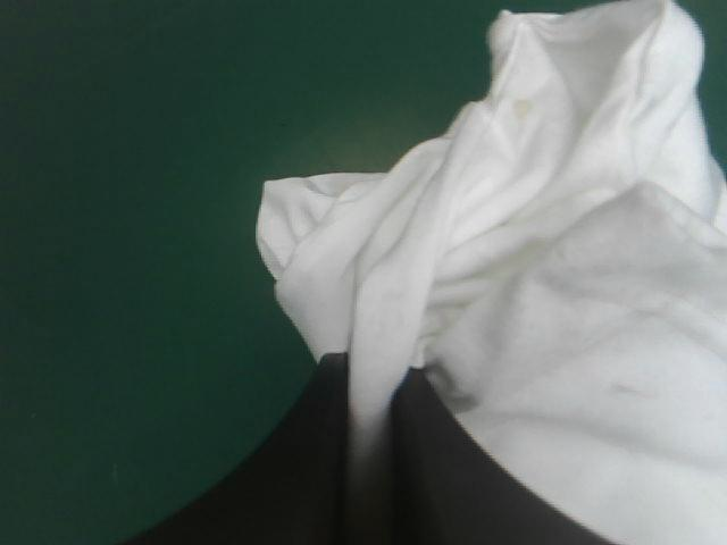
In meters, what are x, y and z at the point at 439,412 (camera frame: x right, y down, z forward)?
(0.013, 0.027, 0.092)

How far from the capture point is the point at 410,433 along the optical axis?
87mm

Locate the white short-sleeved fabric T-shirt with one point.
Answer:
[546,285]

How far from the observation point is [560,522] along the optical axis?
0.064 m

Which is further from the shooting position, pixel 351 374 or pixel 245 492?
pixel 351 374

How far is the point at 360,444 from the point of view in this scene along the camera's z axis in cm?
10.1

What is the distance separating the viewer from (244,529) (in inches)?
2.39

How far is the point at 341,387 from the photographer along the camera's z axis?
101 mm

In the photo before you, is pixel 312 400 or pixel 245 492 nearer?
pixel 245 492

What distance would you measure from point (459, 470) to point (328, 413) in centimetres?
2.4

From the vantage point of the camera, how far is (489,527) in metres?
0.062

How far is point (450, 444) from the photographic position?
0.083m

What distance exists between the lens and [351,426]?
101 mm

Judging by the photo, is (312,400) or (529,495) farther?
(312,400)

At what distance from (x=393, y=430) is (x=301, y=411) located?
16 mm

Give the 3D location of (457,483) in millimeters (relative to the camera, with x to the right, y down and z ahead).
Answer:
(12, 31, 73)

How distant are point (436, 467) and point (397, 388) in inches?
0.99

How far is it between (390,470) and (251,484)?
3.5 centimetres
